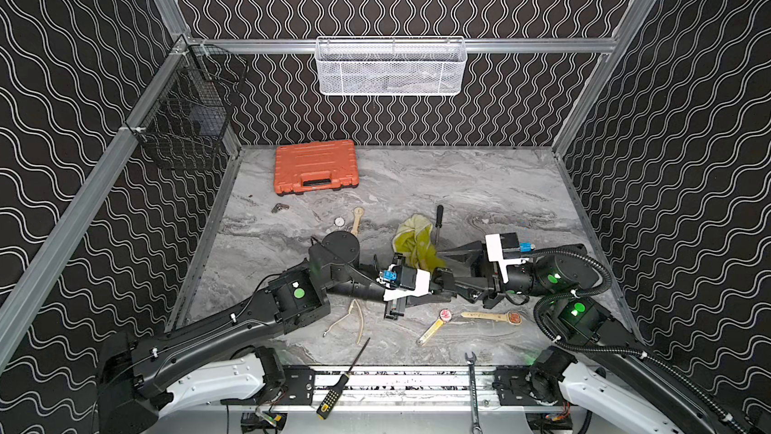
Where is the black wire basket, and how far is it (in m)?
(183, 121), 0.963 m
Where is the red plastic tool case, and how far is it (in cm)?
(331, 165), 111.7 cm
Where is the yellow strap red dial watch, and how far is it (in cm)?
(445, 315), 85.7 cm
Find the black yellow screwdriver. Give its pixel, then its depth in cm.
(330, 401), 72.0 cm
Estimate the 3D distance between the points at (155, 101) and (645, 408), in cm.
110.8
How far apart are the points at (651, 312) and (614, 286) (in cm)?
13.2
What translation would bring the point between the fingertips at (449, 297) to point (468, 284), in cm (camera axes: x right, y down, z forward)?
2.8, -2.5, -1.4
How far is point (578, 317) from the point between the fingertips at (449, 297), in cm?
20.2
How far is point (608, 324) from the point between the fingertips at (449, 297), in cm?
24.3
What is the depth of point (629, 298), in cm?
92.1
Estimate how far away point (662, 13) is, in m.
0.82
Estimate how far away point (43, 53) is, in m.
0.55
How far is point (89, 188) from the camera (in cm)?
61.8
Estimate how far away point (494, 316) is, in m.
0.86
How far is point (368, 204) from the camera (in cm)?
108.3
